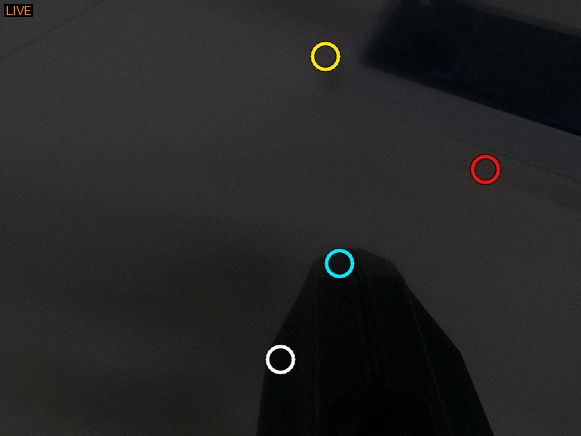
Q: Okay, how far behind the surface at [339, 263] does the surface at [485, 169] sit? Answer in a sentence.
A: It's 0.087 meters deeper.
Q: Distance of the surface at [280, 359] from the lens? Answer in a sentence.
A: The camera is 0.069 meters from the surface at [280, 359].
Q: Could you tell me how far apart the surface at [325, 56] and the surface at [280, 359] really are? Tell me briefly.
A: Roughly 0.180 meters.
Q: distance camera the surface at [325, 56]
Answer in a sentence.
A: It's 0.213 meters away.
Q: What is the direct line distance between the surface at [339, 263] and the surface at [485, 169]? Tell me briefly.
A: About 0.117 meters, straight-line.
